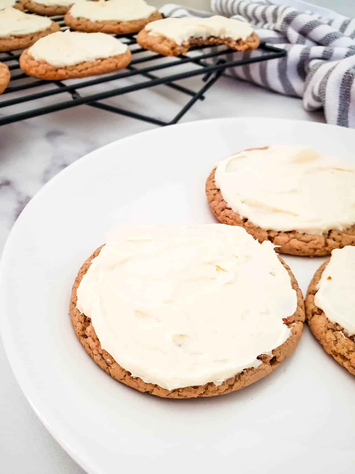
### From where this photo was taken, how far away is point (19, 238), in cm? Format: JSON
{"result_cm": 24.8}

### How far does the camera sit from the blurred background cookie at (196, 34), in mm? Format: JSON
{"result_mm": 362}

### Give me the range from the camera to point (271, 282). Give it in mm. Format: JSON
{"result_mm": 237}

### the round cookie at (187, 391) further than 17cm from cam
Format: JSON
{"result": true}

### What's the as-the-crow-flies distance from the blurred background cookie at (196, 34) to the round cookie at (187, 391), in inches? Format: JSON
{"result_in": 8.6}

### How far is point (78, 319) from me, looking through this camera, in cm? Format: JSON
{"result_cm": 22.9}

